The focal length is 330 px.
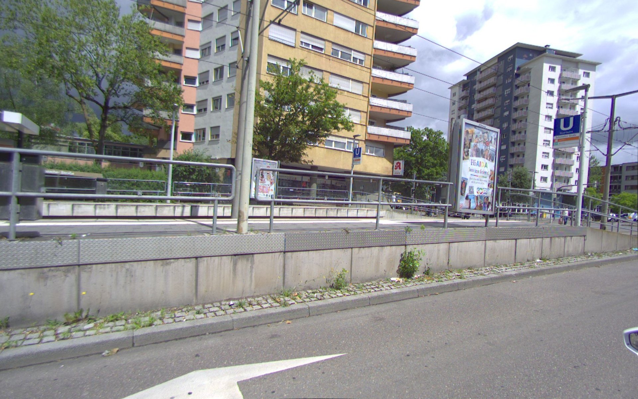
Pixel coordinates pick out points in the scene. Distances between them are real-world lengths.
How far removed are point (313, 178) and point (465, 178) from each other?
24765 mm

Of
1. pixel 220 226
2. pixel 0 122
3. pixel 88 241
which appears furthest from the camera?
pixel 0 122

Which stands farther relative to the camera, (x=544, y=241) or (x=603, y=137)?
(x=603, y=137)

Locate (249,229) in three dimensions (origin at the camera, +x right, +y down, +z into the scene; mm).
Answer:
(-1038, 387, 4744)

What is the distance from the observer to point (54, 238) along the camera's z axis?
11.1 ft

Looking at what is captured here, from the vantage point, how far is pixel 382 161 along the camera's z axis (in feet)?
112

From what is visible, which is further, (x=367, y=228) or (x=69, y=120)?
(x=69, y=120)

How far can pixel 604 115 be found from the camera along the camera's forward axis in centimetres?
2440

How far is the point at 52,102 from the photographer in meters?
27.5

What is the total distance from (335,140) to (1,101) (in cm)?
2780

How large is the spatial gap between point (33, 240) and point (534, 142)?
90.8 meters

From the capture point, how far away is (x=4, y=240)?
3.20 meters

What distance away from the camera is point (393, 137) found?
110ft

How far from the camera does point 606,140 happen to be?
2398cm

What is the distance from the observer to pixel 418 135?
139 feet

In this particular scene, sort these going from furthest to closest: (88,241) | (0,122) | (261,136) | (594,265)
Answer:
(261,136), (0,122), (594,265), (88,241)

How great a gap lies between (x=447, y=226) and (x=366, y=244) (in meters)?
2.13

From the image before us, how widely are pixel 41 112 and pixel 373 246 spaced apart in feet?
113

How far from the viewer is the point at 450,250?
6626mm

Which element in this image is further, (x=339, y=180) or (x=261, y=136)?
(x=339, y=180)

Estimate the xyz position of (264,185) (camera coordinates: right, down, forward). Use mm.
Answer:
(-2808, -785, 16160)

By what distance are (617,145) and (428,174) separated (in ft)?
58.5

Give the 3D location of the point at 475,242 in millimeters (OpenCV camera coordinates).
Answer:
(3317, 840, 7061)
